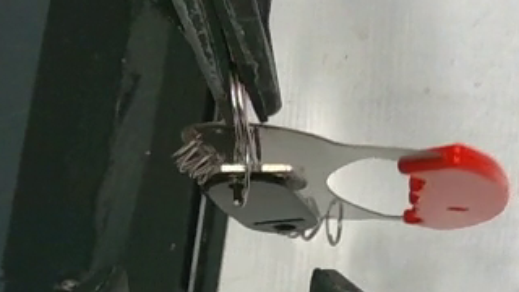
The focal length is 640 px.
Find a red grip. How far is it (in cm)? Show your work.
Position in the image: (461, 187)
Endpoints: (411, 192), (506, 180)
Span in the image = sqrt((506 - 411)^2 + (192 - 180)^2) = 96 px
Physical span ≈ 2.6 cm
Distance from the camera = focal length * physical span / span in the image = 640 * 2.6 / 96 = 17.3 cm
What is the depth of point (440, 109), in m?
0.35
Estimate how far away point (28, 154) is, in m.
0.44
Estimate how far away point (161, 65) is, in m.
0.42
